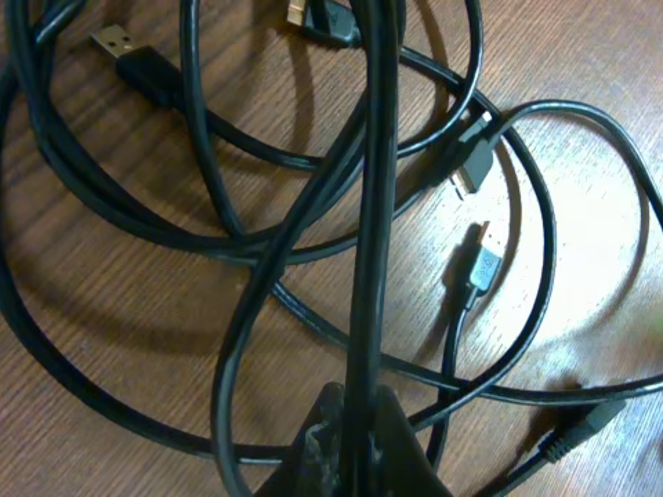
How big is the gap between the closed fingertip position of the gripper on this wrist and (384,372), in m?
0.091

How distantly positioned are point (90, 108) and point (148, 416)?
0.349 feet

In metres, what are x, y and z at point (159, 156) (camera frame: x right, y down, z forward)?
(-0.060, -0.032, 0.163)

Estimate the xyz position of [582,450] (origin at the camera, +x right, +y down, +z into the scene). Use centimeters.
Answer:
(12.3, 10.0, 21.0)

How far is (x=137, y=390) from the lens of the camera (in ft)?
0.512

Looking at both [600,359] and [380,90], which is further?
[600,359]

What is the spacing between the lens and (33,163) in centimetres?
15.2

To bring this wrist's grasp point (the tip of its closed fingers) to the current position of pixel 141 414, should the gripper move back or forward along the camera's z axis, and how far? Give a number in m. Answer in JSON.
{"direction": "forward", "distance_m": 0.058}

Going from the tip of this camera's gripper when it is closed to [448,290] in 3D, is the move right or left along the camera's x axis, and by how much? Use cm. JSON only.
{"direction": "right", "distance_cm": 4.5}

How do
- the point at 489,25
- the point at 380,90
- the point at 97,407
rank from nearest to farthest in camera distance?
the point at 380,90, the point at 97,407, the point at 489,25

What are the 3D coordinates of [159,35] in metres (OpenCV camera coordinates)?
(-0.062, -0.077, 0.166)

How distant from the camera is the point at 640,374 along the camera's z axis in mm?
224

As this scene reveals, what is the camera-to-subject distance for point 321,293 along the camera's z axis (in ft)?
0.580

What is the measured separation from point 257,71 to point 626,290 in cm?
21.2

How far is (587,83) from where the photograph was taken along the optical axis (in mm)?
227

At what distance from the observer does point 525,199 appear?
0.686 ft

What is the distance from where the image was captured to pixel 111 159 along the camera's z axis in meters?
0.158

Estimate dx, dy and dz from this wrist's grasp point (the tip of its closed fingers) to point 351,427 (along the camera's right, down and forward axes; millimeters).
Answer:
(-3, -3, -19)

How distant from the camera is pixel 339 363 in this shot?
6.98 inches

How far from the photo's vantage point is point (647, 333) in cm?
22.8

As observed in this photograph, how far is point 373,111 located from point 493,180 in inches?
5.52

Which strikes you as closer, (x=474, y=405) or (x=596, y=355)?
(x=474, y=405)

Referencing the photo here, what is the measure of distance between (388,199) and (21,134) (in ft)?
0.434

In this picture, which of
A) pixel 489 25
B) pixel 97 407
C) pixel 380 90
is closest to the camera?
pixel 380 90

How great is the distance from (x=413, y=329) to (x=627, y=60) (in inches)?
7.81

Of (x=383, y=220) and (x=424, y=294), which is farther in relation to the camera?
(x=424, y=294)

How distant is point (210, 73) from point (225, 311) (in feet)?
0.289
